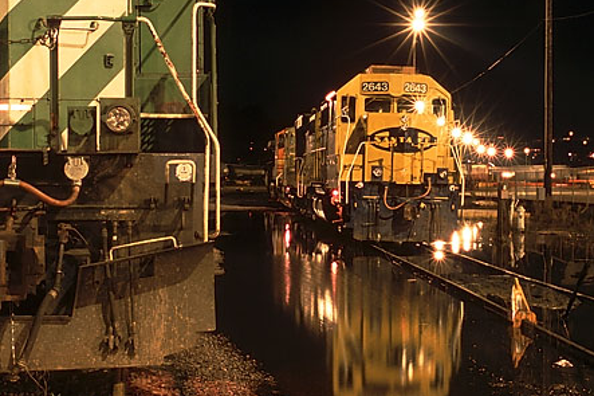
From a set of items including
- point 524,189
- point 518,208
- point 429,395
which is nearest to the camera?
point 429,395

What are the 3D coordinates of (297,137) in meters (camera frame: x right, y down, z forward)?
(0.00, -2.04, 27.95)

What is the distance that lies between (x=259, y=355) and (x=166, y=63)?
345cm

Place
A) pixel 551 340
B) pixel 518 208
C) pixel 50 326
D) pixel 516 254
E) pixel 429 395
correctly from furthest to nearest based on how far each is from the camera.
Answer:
1. pixel 518 208
2. pixel 516 254
3. pixel 551 340
4. pixel 429 395
5. pixel 50 326

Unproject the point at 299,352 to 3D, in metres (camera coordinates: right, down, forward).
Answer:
(0.02, 1.55, 8.45)

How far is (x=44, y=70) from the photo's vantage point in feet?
20.3

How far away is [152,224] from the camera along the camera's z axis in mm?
6052

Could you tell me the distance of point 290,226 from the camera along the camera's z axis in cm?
2572

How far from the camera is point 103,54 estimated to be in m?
6.29

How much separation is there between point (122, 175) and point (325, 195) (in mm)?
14935

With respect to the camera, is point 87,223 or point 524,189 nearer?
point 87,223

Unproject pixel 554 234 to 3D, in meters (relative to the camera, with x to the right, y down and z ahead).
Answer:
(6.50, 0.90, 21.18)

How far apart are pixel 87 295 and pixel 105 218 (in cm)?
56

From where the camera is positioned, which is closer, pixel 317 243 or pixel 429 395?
pixel 429 395

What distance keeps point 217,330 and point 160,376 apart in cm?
214

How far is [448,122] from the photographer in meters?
18.4

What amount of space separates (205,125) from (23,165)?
1.39 metres

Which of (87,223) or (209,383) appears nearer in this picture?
(87,223)

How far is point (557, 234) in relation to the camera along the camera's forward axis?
21.2m

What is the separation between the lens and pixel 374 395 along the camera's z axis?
22.6 feet

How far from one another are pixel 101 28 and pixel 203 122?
1.17m

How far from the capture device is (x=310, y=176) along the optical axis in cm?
2397

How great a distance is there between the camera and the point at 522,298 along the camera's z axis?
9716mm
